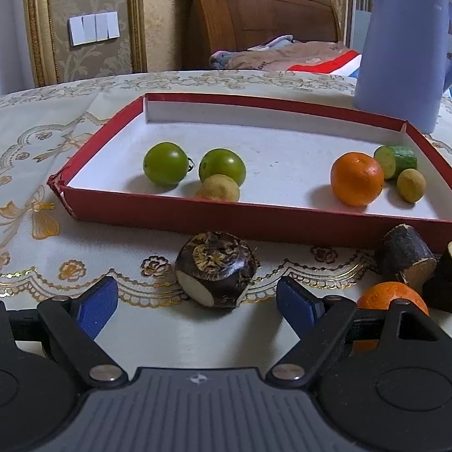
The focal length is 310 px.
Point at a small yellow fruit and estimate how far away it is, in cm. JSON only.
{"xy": [411, 184], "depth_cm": 21.5}
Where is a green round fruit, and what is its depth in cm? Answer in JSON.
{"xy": [217, 161], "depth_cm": 21.7}
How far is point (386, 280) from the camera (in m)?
0.155
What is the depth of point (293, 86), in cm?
50.8
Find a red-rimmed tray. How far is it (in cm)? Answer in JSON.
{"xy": [287, 143], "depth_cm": 30.6}
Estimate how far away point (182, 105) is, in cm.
33.8
